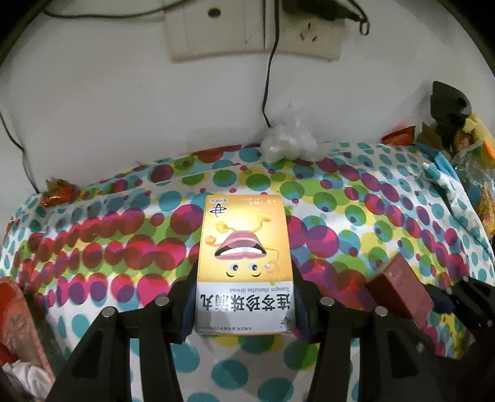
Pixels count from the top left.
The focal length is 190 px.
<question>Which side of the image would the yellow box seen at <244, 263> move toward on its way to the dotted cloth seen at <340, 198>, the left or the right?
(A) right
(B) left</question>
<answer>A</answer>
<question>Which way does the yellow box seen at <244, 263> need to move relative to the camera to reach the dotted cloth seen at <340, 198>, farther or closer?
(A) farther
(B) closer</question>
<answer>A</answer>
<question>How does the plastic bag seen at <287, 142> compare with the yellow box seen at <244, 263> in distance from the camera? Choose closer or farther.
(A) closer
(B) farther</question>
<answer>B</answer>
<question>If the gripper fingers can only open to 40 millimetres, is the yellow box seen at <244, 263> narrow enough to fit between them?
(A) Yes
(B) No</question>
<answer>B</answer>
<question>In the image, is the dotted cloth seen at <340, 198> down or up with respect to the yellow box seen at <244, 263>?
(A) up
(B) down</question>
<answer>A</answer>
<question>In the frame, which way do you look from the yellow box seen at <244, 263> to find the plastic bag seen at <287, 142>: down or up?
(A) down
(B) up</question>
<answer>B</answer>
